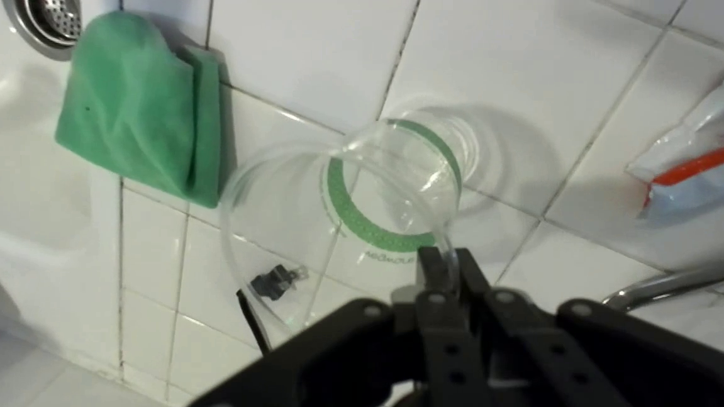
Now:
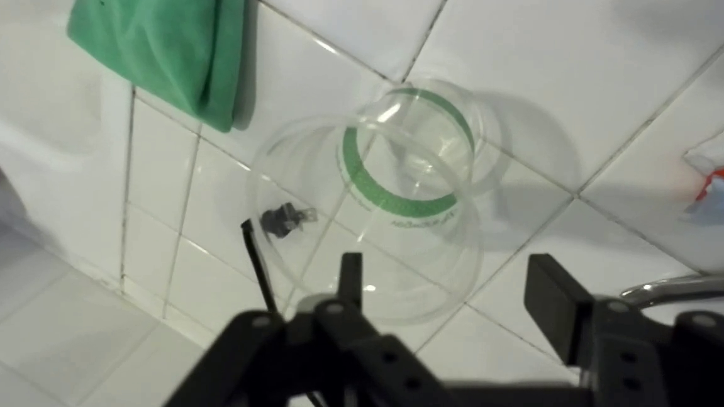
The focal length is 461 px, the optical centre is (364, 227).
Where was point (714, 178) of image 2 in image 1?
[653, 186]
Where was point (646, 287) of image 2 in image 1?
[622, 292]
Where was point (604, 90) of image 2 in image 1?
[545, 124]
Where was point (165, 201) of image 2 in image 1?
[160, 282]
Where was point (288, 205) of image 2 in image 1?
[279, 267]
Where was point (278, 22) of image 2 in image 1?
[252, 104]
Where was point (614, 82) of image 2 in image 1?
[552, 116]
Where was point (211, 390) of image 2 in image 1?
on the gripper
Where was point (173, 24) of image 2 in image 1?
[157, 119]
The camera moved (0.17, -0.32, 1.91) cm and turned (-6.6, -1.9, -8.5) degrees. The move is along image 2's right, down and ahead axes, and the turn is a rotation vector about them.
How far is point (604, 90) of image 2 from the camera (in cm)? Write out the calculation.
Match in image 1: (545, 124)
Lens distortion: small
Without the rotation = (545, 124) rotated by (6.6, 1.9, 8.5) degrees = (587, 96)
Shift in x = 587 - 604 = -17 px
Pixels from centre = 587 - 364 = 223 px
Depth = (focal length * move right - pixels from centre * move ahead) / shift = (461 * 0.17 - 223 * 1.91) / (-17) = (78.37 - 425.93) / (-17) = -347.56 / (-17) = 20.4 cm
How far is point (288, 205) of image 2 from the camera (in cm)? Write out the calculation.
Match in image 1: (279, 267)
Lens distortion: small
Without the rotation = (279, 267) rotated by (6.6, 1.9, 8.5) degrees = (294, 202)
Shift in x = 294 - 288 = 6 px, too small to triangulate
Estimated depth ~ 32.3 cm
